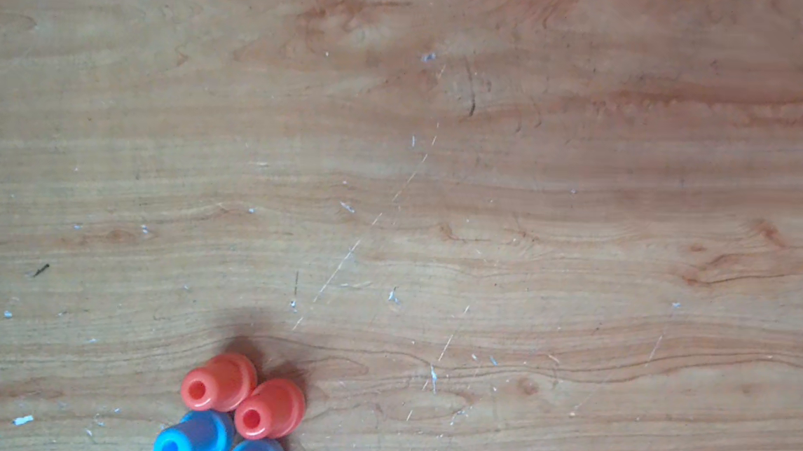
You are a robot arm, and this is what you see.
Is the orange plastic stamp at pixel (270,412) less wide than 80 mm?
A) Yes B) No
A) Yes
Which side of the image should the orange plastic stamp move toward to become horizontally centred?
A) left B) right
B) right
